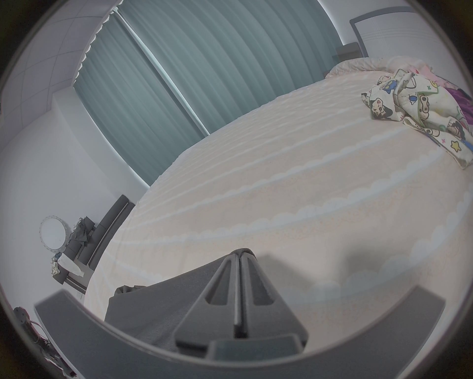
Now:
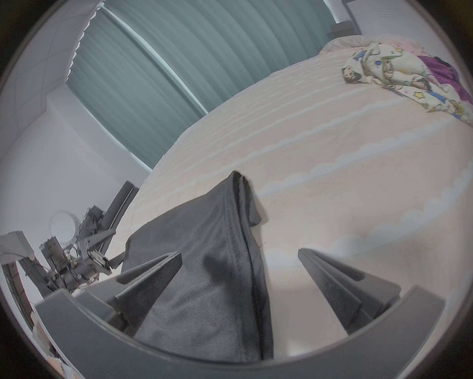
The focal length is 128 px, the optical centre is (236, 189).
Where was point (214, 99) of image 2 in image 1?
[216, 121]
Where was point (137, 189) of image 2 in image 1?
[132, 204]
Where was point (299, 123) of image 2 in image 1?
[327, 181]
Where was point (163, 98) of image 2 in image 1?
[166, 115]
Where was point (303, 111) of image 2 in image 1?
[330, 159]
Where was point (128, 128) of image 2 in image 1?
[129, 142]
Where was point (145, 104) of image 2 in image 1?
[147, 120]
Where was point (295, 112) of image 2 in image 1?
[319, 158]
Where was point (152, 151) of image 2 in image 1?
[150, 168]
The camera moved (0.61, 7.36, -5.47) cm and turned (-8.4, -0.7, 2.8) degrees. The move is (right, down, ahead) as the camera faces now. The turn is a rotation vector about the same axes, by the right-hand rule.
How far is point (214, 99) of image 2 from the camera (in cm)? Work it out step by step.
In image 1: (216, 121)
Lens distortion: too large to triangulate
Depth ≈ 123.0 cm
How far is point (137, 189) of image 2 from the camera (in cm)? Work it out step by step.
In image 1: (132, 204)
Lens distortion: too large to triangulate
Depth ≈ 179.3 cm
